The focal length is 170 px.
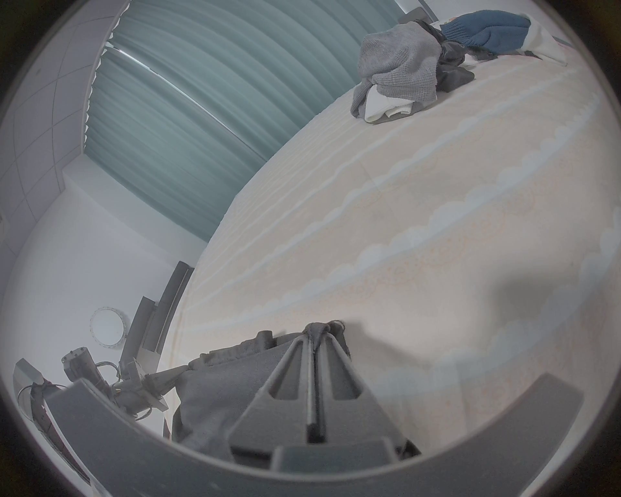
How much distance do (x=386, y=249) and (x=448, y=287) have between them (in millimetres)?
47

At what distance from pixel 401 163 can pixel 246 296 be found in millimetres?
244

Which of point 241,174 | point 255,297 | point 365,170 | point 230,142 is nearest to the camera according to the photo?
point 365,170

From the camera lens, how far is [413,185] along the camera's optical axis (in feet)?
0.38

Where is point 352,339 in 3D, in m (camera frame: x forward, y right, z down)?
(0.093, 0.026, 0.055)

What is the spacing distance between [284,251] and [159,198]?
2496 millimetres

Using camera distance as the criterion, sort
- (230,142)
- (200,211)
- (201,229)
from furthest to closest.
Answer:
(201,229) > (200,211) > (230,142)

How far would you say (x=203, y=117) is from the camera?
3.483ft

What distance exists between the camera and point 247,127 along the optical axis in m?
1.17

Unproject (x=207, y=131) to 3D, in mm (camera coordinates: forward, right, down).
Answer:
(1164, -917, -1049)

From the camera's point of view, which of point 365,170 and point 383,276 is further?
point 365,170

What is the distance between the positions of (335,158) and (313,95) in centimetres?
124.1

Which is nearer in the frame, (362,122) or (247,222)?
(362,122)

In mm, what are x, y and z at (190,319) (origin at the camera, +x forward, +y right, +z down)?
(401, -348, 204)

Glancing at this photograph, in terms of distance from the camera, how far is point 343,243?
14.1 cm

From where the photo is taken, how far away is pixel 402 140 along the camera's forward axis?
0.509 feet

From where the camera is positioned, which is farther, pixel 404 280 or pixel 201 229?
pixel 201 229

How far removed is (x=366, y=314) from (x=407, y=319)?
0.081ft

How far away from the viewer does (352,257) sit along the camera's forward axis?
127 millimetres

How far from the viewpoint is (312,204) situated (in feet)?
0.73

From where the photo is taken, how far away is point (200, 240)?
2.23 meters

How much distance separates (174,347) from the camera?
411mm

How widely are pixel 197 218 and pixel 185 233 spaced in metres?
0.37
